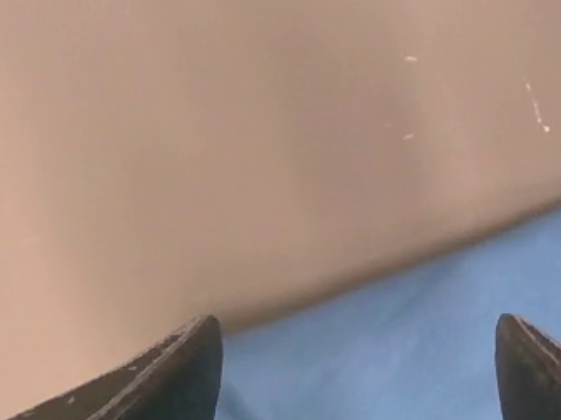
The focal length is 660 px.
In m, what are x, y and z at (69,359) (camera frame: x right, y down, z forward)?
(-0.088, 0.063, 0.287)

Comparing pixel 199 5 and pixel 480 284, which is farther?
pixel 199 5

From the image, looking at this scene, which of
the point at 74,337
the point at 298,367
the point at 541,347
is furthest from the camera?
the point at 74,337

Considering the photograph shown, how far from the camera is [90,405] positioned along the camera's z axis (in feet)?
0.311

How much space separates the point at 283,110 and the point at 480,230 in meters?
0.088

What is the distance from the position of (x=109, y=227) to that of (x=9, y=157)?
0.173ft

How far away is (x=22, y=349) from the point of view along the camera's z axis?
29.3cm

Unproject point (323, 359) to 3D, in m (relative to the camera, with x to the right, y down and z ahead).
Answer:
(0.017, 0.059, 0.254)

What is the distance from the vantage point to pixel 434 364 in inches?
9.52

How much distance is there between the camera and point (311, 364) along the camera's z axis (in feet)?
0.838

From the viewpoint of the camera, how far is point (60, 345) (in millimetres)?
288

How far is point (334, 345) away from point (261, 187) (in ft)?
0.223

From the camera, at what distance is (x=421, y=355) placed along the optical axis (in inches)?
9.57

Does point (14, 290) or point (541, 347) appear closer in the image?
point (541, 347)

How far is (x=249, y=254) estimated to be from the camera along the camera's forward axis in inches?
10.33

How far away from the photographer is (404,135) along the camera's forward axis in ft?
0.797

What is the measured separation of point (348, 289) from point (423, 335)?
3.4cm
